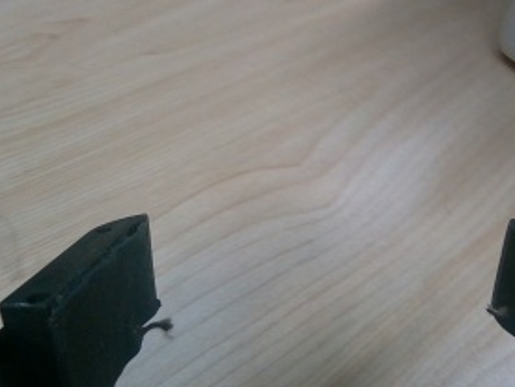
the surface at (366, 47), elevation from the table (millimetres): 0
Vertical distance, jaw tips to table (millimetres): 42
